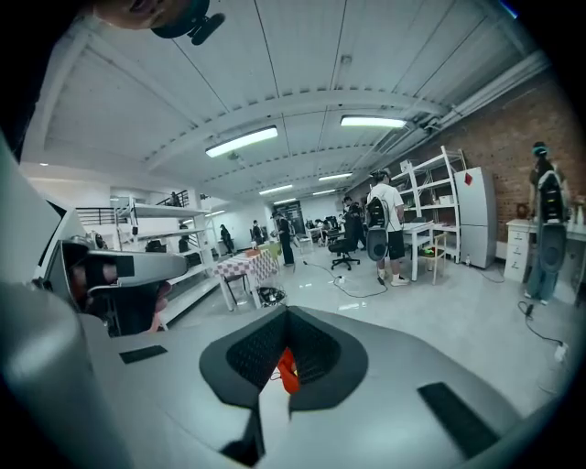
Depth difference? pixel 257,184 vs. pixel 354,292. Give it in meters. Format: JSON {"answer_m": 3.1}
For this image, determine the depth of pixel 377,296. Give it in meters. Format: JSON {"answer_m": 1.5}
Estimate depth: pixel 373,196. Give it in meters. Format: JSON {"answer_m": 1.7}
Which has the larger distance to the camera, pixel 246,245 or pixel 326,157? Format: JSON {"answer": "pixel 246,245"}
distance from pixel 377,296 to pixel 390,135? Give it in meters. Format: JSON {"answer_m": 3.3}
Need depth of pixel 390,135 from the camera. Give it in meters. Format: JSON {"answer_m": 2.2}
